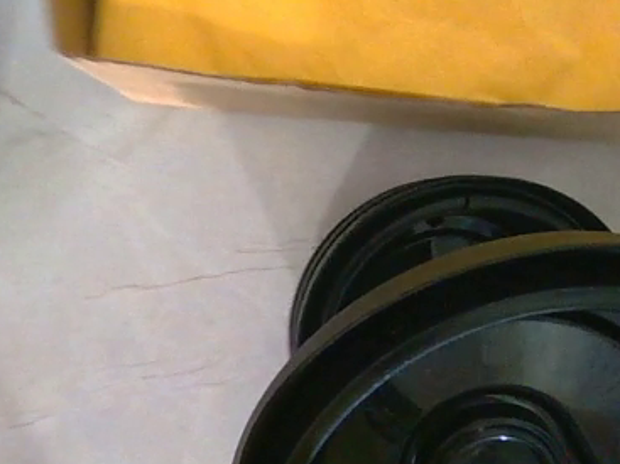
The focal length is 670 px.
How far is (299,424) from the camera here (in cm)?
8.4

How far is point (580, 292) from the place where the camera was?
82 millimetres

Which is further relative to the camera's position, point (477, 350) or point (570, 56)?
point (570, 56)

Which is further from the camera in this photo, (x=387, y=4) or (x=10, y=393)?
(x=10, y=393)

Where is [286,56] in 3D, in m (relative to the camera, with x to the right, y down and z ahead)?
(-0.007, -0.046, 0.179)

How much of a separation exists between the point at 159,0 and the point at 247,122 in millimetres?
50

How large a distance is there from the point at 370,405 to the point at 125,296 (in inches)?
5.68

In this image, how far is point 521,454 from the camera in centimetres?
10.2

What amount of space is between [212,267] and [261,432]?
0.139m

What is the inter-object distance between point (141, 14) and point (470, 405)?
137mm

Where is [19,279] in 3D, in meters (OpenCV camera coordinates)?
(-0.102, 0.016, 0.225)

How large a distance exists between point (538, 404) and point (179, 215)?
145mm

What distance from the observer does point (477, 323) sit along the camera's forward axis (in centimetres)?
8.0

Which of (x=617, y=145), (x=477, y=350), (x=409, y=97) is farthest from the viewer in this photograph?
(x=617, y=145)

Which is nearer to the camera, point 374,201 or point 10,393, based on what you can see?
point 374,201

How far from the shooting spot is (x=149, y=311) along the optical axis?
0.223 m

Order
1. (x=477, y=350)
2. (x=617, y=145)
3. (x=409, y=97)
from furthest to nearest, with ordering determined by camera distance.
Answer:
(x=617, y=145) > (x=409, y=97) > (x=477, y=350)

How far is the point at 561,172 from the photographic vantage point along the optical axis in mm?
213

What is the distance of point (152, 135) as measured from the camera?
0.221 meters

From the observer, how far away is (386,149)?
0.216 meters

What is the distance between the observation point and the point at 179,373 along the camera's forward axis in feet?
0.731

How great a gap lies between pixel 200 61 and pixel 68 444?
14.2 cm

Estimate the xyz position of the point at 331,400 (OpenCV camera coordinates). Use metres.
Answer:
(0.003, 0.021, 0.083)
